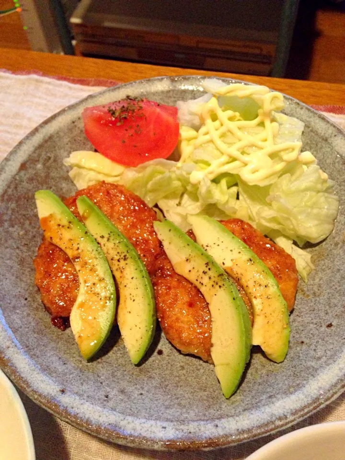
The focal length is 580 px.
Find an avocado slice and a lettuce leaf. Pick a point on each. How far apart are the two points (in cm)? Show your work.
Avocado slice: at (218, 303), depth ≈ 30.0 cm
Lettuce leaf: at (294, 205), depth ≈ 35.2 cm
Offset in the image plane ≈ 7.3 cm
Depth offset = 35.2 - 30.0 = 5.2 cm
Total distance = sqrt(offset in the image plane^2 + depth offset^2) = sqrt(7.3^2 + 5.2^2) = 9.0 cm
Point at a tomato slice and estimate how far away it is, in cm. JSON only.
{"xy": [132, 130], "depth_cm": 36.3}
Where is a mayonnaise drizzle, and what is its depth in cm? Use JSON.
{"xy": [243, 140], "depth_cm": 35.6}
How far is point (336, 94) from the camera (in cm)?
43.2
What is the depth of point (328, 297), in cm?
32.3
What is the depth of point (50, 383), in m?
0.288
